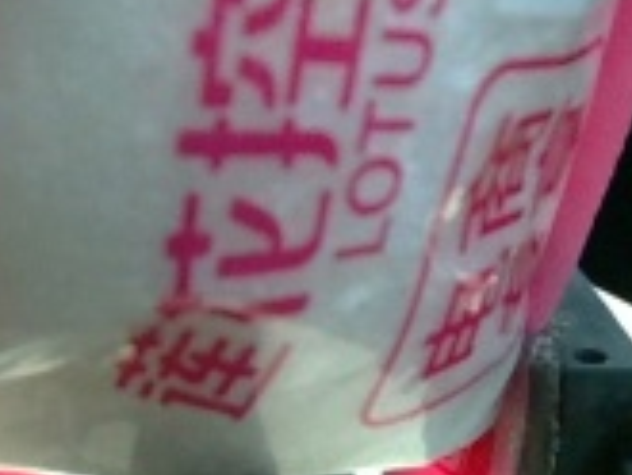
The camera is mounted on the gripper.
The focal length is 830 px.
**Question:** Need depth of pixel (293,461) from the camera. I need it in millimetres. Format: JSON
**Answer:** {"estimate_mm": 65}

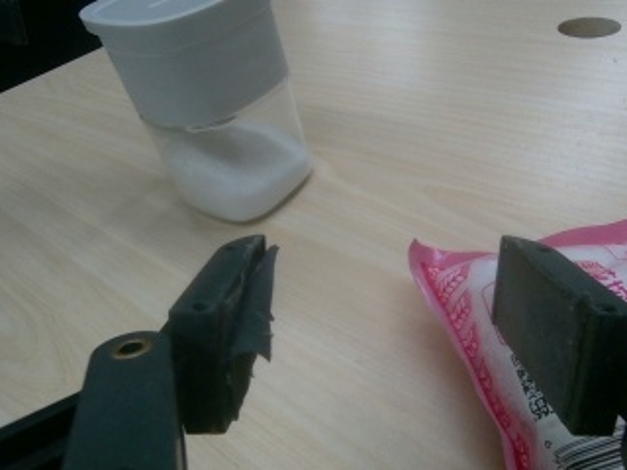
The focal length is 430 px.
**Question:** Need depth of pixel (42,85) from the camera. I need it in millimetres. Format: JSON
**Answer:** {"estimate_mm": 515}

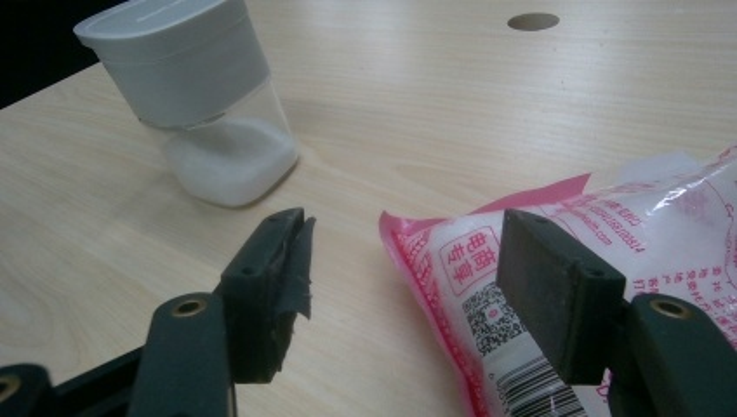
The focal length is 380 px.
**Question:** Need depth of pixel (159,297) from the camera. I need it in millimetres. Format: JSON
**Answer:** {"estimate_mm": 213}

